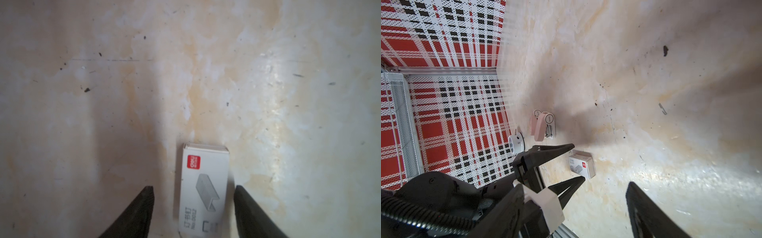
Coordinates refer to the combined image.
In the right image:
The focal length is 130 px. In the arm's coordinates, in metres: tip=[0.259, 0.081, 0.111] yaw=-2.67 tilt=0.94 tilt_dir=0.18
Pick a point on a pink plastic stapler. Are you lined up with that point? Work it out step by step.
Pink plastic stapler: pixel (544, 125)
Going straight down, the gripper lands at: (643, 148)
Error right in the picture ≈ -0.213 m
Error up in the picture ≈ -0.020 m (as if seen from straight overhead; perspective puts the point's pixel above the landing spot)
Picture right, in the arm's axes = (cos(yaw), sin(yaw)) = (cos(-2.67), sin(-2.67)) = (-0.891, -0.454)
Picture up, in the arm's axes = (-sin(yaw), cos(yaw)) = (0.454, -0.891)
Move = error right × picture right + error up × picture up = -0.213 × (-0.891, -0.454) + (-0.020) × (0.454, -0.891) = (0.181, 0.115) m
Target = tip + move = (0.259, 0.081) + (0.181, 0.115) = (0.440, 0.196) m
Distance to move = √(0.181² + 0.115²) = 0.214 m
Lined up (within 0.02 m)? 0.214 ≥ 0.02, so no
